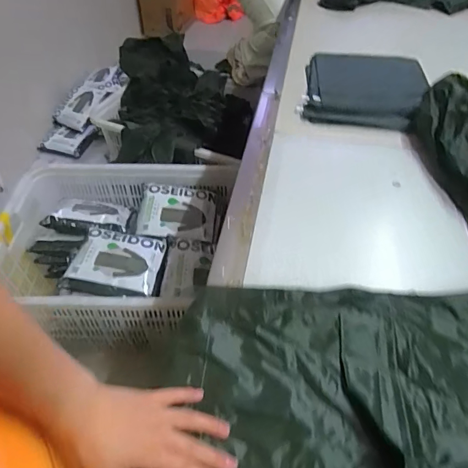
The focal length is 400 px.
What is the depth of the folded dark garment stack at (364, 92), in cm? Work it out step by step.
Opposite edges: (305, 74), (428, 87)
Physical size: about 29.3 cm
Size in pixels = sqrt((428 - 305)^2 + (87 - 74)^2) = 124 px
Distance from the camera = focal length * physical size / size in pixels = 400 * 29.3 / 124 = 94.5 cm
